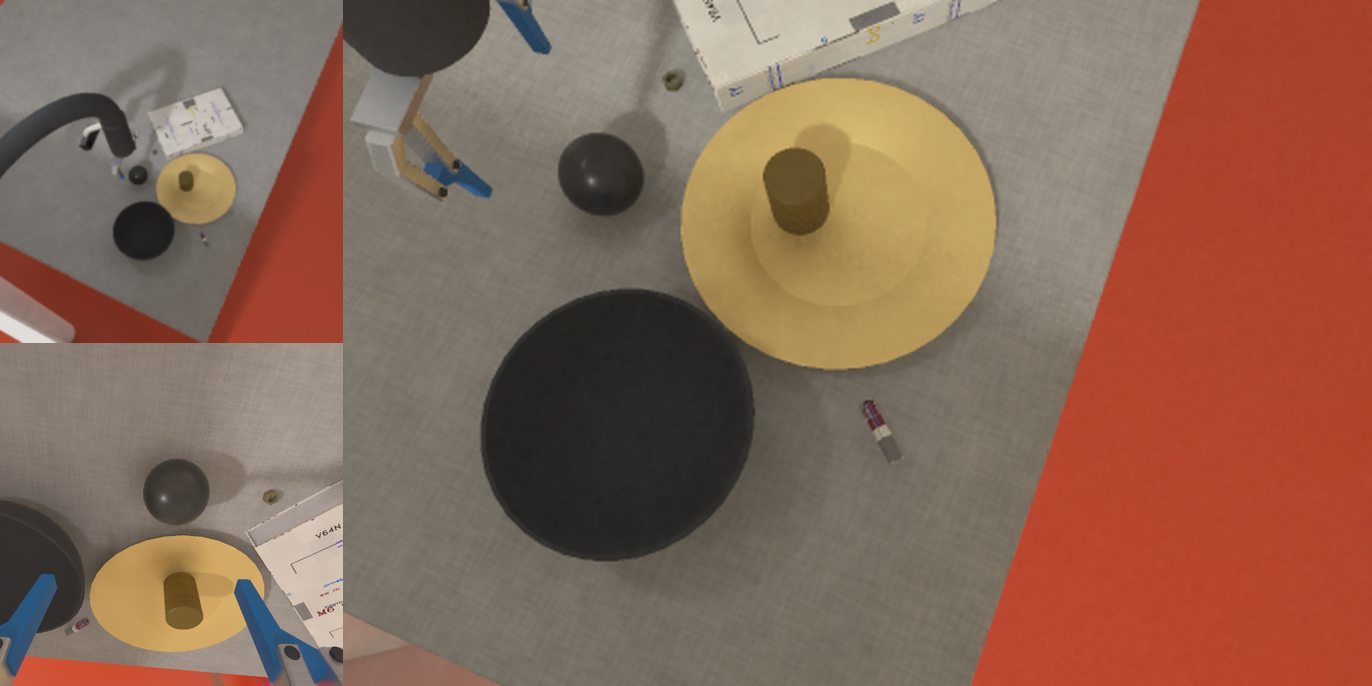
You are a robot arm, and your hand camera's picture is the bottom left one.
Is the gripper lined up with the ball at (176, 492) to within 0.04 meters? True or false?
true
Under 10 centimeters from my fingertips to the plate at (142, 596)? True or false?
false
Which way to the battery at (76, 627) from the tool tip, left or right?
left
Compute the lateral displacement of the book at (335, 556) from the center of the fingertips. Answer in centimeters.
19.1 centimeters right
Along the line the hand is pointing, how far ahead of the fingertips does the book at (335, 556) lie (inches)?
around 4.3 inches
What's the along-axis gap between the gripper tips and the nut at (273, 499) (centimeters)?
around 13.3 centimeters
